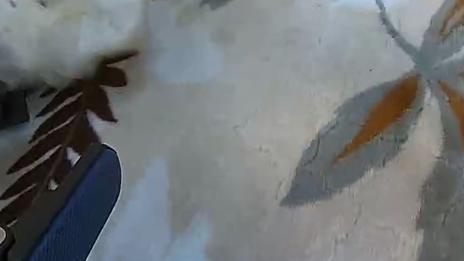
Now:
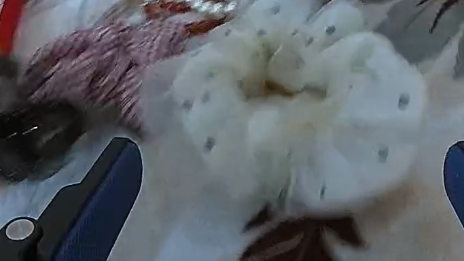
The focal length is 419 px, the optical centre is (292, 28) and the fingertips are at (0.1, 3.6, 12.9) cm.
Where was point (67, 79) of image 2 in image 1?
out of view
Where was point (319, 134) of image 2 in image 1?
[76, 18]
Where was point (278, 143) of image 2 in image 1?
[51, 28]
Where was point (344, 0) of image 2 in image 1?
out of view
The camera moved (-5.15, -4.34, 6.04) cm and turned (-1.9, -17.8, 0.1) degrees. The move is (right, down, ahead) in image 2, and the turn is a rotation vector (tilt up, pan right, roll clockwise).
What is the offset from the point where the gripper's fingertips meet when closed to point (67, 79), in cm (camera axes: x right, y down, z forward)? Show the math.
Same point in image 1: out of view, so can't triangulate
Estimated depth ≈ 19.0 cm
Right of the camera ≈ -11.4 cm
Down from the camera ≈ 2.6 cm
From the fingertips = (right, down, depth) − fingertips = (-11.4, 2.6, 19.0) − (0.1, 3.6, 12.9) = (-11.5, -1.0, 6.1) cm
Is that point where the fingertips would close? no
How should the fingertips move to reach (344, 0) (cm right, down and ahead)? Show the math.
Same point in image 1: out of view, so can't triangulate
Estimated depth ≈ 19.4 cm
Right of the camera = (x − centre x) × depth ÷ focal length = (344 − 292) × 19.4 ÷ 419 = 2.4 cm
Down from the camera = (y − centre y) × depth ÷ focal length = (0 − 28) × 19.4 ÷ 419 = -1.3 cm
From the fingertips = (right, down, depth) − fingertips = (2.4, -1.3, 19.4) − (0.1, 3.6, 12.9) = (2.3, -4.9, 6.5) cm
Is that point where the fingertips would close? no
